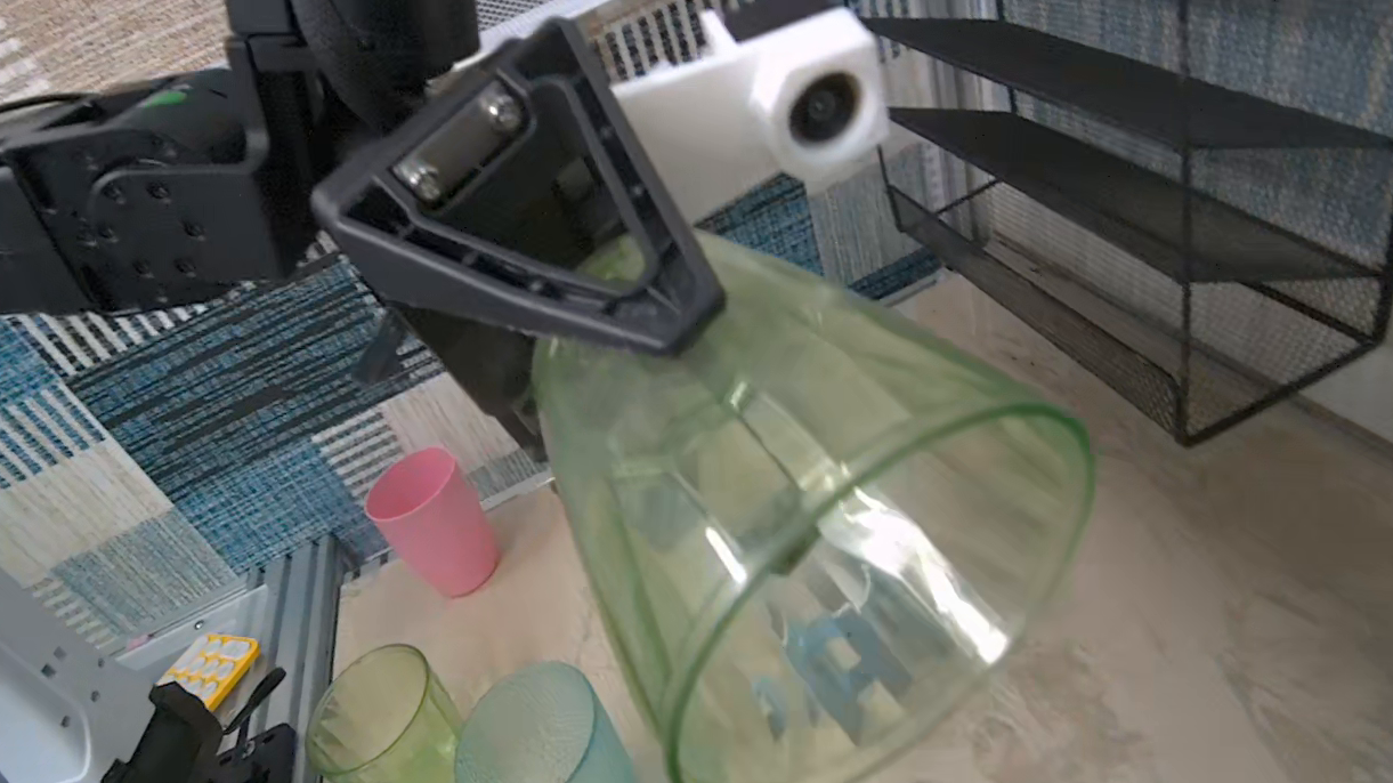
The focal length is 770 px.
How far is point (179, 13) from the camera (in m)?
0.562
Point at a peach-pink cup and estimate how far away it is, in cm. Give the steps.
Pixel: (421, 506)
Opposite edges: (396, 463), (475, 589)
Apparent span = √((475 − 396)² + (589 − 463)²) = 149 px
Actual span ≈ 12.1 cm
Depth = focal length × actual span ÷ apparent span = 770 × 12.1 ÷ 149 = 62.5 cm
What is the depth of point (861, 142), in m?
0.224
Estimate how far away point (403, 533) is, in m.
0.612
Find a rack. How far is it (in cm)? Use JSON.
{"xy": [1212, 30], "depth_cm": 48.8}
